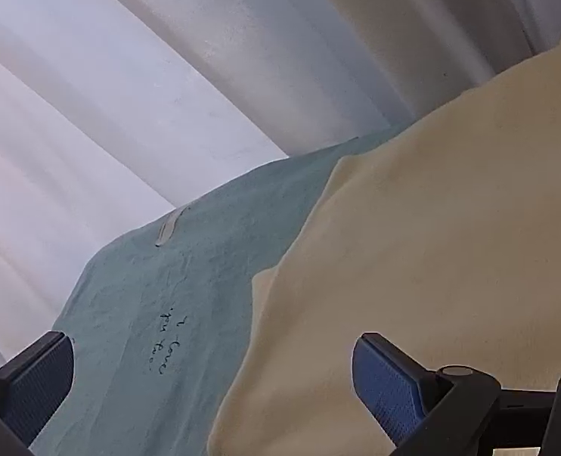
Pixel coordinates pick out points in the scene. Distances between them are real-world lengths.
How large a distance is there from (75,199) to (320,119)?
16.67 inches

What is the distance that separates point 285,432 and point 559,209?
0.664 ft

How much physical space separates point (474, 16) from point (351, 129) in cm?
18.4

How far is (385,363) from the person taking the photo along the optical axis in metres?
0.114

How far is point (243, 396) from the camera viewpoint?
34.9 centimetres

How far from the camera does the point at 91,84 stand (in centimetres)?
62.8

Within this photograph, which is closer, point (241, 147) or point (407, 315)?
point (407, 315)

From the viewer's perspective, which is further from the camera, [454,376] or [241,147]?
[241,147]

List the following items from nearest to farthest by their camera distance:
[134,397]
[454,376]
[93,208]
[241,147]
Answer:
[454,376] → [134,397] → [241,147] → [93,208]

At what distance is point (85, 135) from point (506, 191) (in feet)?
1.803

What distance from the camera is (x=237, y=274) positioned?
0.506m

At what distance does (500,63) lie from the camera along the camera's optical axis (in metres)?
0.458

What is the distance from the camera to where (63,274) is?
866mm

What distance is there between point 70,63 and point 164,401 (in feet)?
1.319

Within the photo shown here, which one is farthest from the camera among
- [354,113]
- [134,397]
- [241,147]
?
[241,147]

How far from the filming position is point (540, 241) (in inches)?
11.17

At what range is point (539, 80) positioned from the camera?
0.343 metres

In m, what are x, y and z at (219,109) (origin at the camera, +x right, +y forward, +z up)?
(-0.068, 0.623, 0.134)

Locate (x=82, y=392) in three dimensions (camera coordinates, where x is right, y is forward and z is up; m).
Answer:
(-0.216, 0.576, -0.185)

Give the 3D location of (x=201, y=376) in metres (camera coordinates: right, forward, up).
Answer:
(-0.062, 0.442, -0.121)

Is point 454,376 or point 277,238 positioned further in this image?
point 277,238

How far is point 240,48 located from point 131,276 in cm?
31.4

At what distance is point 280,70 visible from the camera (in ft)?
1.793
